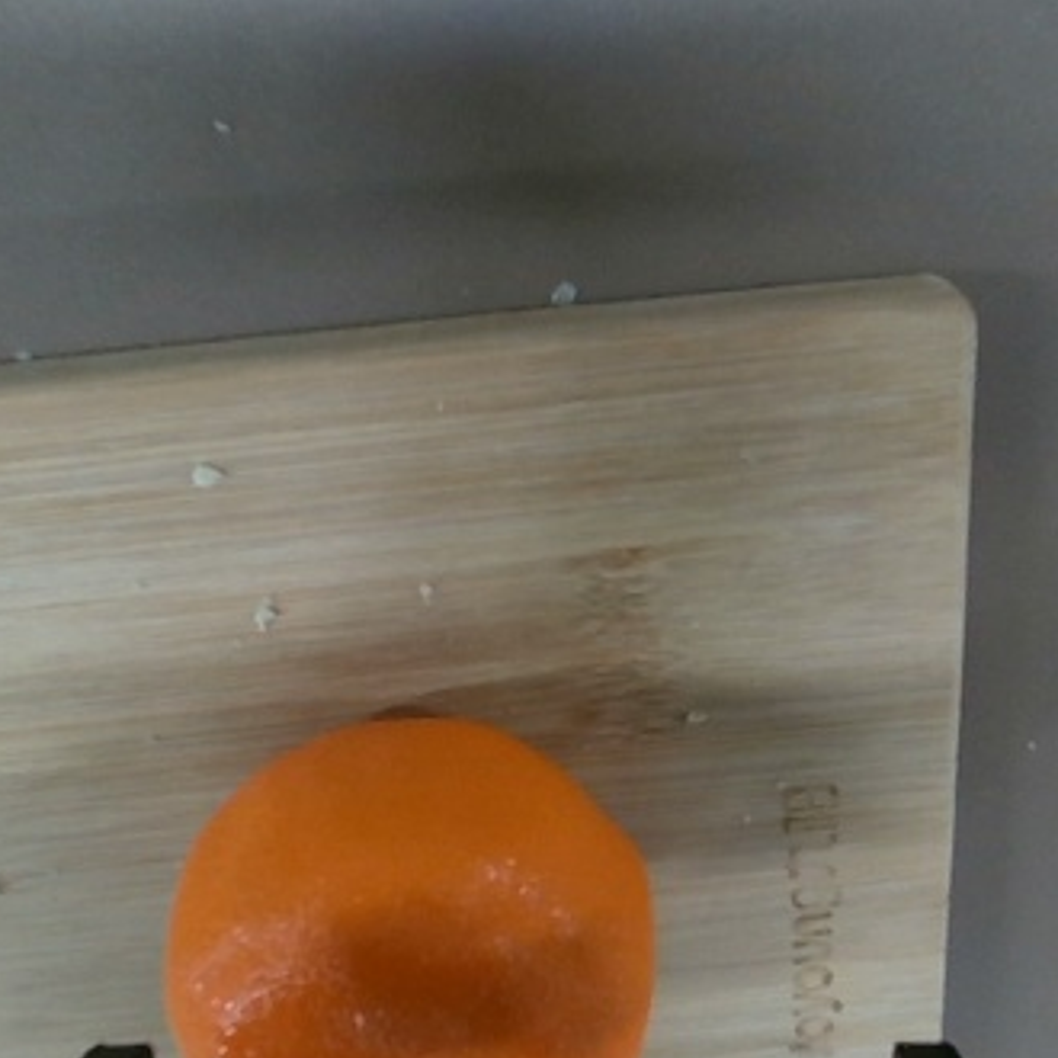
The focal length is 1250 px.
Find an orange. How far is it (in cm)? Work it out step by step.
Position in the image: (411, 1008)
Edges: (163, 977), (653, 946)
Span in pixels = √((653 − 163)² + (977 − 946)²) = 491 px
Real span ≈ 7.0 cm
Depth = focal length × real span ÷ span in pixels = 1250 × 7.0 ÷ 491 = 17.8 cm
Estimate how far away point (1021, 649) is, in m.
0.223
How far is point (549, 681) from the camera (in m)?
0.204
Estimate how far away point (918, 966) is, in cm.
24.0
